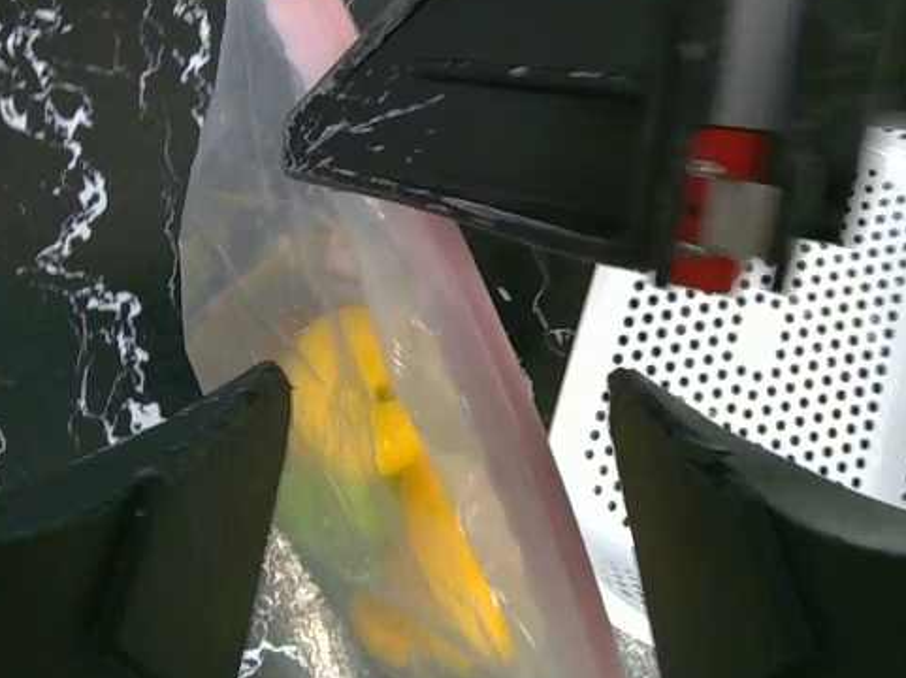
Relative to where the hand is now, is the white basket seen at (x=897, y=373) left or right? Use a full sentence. To reach the white basket seen at (x=897, y=373), the hand has to go right.
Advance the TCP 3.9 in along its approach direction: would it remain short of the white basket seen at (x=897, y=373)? Yes
